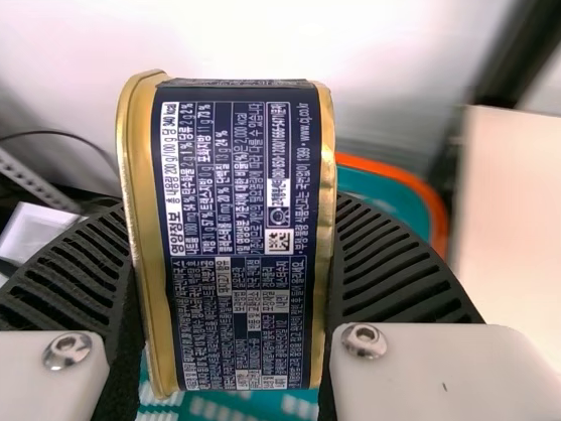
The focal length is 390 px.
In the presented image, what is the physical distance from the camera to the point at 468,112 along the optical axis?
0.369m

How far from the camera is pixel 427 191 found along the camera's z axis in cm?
37.9

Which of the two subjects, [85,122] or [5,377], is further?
[85,122]

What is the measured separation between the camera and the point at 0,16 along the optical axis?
49.4 centimetres

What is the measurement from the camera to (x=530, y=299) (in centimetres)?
30.0

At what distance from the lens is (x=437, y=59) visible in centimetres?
38.5

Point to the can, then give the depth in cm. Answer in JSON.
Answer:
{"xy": [237, 238], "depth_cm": 9.5}

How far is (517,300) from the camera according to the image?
0.987ft

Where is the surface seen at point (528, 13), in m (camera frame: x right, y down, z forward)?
(0.180, -0.143, 0.282)

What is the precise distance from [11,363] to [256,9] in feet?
1.289

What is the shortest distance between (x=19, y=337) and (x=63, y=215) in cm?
69.6

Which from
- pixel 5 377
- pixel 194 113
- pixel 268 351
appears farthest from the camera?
pixel 268 351

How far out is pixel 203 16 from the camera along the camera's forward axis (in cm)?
40.8

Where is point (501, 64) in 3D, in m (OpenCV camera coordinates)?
(0.186, -0.123, 0.329)

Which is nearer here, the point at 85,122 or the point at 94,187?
the point at 85,122

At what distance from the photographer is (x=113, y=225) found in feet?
0.350

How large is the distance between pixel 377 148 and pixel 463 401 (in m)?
0.508

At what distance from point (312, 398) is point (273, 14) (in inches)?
17.53
